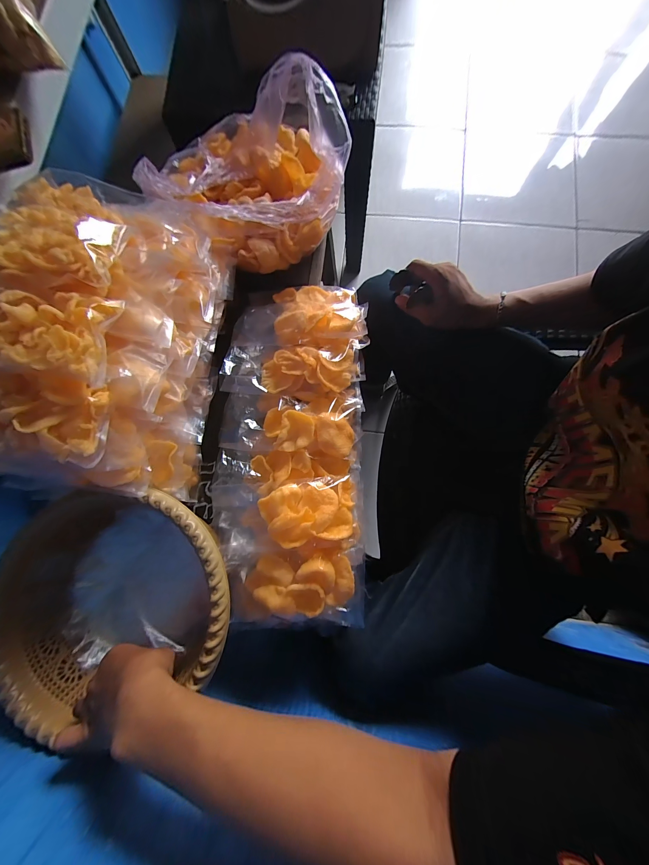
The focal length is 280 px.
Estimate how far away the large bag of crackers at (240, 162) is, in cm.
42.5
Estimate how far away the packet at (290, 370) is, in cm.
42.5
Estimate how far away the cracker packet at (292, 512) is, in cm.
38.5
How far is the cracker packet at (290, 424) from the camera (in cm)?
41.2
